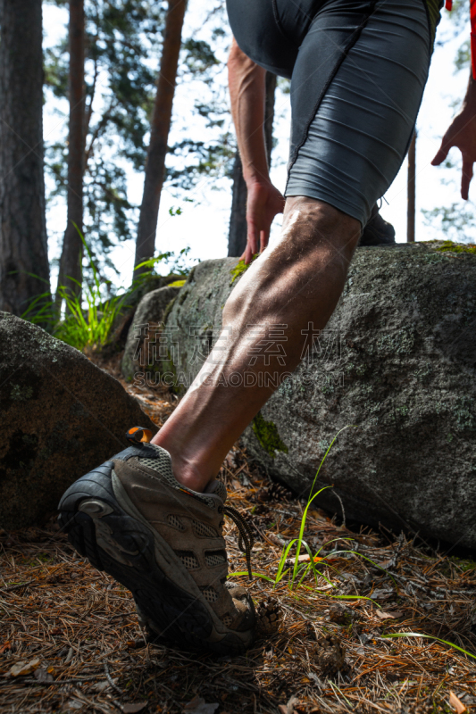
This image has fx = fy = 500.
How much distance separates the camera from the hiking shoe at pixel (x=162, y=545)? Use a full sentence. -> The distance between the camera and the hiking shoe at pixel (x=162, y=545) comes out to 534 millimeters.
